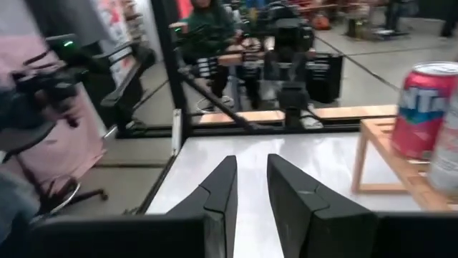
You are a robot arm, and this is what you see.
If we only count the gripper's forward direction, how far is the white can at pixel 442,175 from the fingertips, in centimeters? Projected onto the approach axis, the distance from the fingertips to the white can at pixel 442,175 comes to 12.8 cm.
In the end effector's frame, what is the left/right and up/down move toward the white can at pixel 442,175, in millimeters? The alignment correction needed for the white can at pixel 442,175 in the gripper's frame is 228 mm to the right and 83 mm down.
